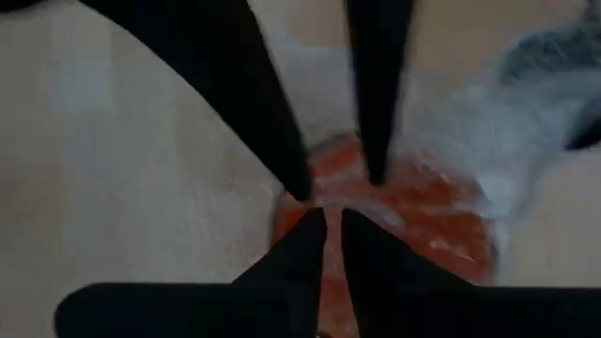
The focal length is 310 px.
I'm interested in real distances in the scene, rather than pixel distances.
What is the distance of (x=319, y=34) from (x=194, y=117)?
0.393ft

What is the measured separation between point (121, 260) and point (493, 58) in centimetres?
32.4

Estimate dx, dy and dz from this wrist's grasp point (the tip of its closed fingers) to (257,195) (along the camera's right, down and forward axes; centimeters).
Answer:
(-4.3, 0.0, 11.5)

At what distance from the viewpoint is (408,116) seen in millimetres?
235

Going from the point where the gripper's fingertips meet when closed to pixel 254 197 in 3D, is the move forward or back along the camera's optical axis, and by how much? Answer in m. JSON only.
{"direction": "forward", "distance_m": 0.115}

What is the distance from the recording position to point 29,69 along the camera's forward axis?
0.240 m

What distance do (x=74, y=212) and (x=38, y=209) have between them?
0.027m

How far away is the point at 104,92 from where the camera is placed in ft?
0.778

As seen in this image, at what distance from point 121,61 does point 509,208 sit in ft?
1.051

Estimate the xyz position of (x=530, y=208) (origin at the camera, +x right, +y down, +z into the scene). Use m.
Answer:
(0.169, 0.029, 0.224)

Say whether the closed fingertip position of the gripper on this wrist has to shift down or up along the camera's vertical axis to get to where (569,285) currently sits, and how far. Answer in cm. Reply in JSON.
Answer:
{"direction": "down", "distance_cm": 6.4}

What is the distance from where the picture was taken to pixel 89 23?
9.71 inches

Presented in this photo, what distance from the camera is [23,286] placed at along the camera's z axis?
0.213 m

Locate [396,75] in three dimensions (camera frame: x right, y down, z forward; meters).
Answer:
(0.020, -0.020, 0.065)

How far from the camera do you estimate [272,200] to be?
22.4 cm

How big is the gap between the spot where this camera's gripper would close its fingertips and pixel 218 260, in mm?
137

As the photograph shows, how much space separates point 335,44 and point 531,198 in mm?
190

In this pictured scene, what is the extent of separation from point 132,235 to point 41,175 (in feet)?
0.280

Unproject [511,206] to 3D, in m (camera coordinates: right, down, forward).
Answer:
(0.155, 0.027, 0.224)

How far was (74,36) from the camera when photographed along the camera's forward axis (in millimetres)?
245

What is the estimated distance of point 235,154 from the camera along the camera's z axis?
229 millimetres

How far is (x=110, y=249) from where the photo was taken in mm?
218
